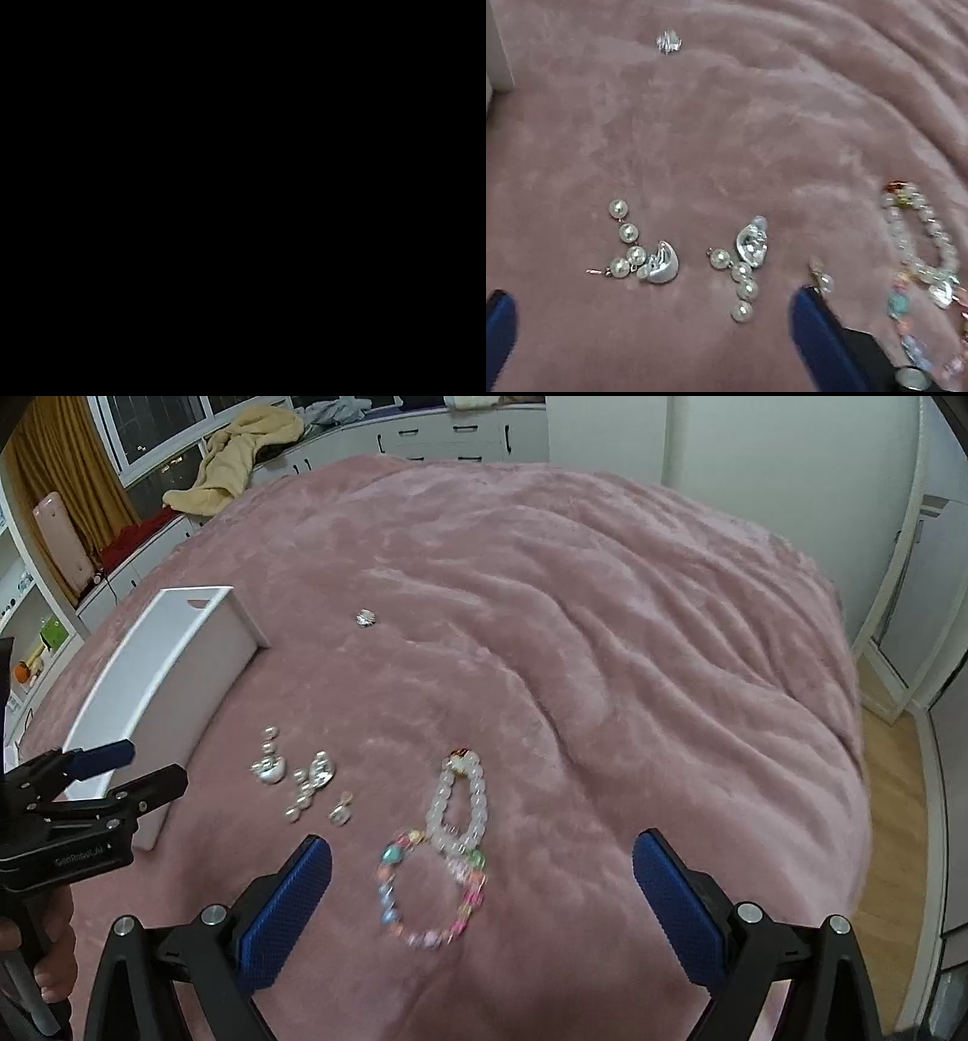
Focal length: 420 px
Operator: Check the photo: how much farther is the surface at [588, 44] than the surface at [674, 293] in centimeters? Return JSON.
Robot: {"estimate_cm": 9}
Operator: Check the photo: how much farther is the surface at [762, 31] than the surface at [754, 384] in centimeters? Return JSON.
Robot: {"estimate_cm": 14}
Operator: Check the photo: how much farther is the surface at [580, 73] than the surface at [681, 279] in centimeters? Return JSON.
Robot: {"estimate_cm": 7}
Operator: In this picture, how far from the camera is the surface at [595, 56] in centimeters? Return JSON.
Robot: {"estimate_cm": 31}
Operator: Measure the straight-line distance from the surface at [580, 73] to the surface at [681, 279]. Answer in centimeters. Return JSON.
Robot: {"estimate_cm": 18}
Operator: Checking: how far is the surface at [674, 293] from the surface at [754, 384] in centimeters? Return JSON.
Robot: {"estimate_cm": 7}
